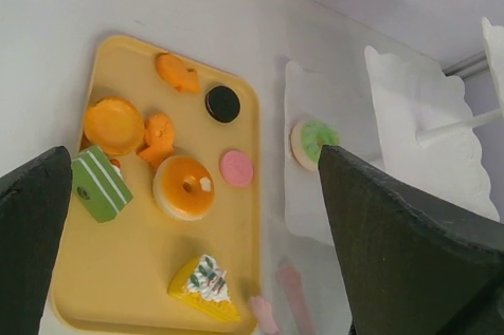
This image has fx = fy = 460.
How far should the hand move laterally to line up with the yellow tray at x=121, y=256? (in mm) left 74
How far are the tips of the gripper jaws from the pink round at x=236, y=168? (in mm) 400
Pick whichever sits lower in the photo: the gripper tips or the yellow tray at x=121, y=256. the yellow tray at x=121, y=256
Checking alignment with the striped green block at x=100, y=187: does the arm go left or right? left
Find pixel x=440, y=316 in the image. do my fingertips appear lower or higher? higher
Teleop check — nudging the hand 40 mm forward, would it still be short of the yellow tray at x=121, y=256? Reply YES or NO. YES
